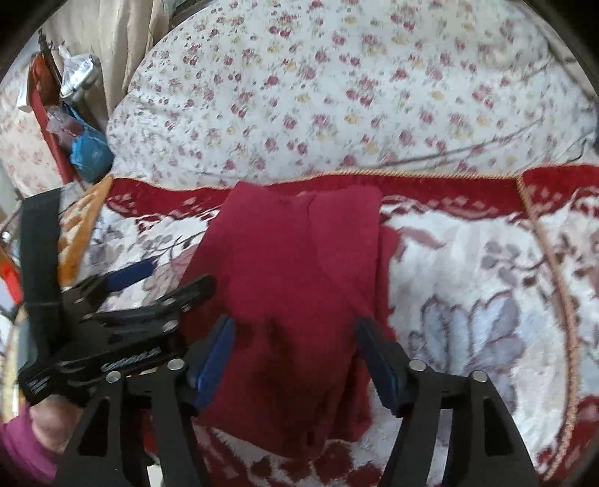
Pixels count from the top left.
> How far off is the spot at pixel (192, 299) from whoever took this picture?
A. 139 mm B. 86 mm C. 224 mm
A.
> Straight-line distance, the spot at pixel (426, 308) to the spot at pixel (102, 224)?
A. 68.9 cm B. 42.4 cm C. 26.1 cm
A.
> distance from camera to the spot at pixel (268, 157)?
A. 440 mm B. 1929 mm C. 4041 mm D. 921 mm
A.
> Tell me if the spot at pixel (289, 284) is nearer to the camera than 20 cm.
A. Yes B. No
A.
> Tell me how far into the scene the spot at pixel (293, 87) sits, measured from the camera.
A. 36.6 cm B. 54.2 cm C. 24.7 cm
A.
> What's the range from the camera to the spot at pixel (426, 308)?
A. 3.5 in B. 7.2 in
B.
